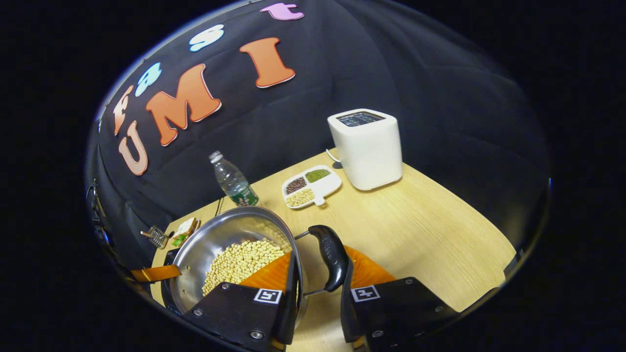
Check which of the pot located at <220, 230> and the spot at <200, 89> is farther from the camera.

The spot at <200, 89>, by depth.

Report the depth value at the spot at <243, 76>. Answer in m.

Close to 0.416m.

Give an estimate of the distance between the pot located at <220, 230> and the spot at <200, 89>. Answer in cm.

About 58.3cm apart.

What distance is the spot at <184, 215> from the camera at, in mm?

Approximately 597mm.

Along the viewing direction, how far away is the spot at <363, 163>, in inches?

It's about 11.3in away.

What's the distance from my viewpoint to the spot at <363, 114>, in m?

I'd say 0.341m.

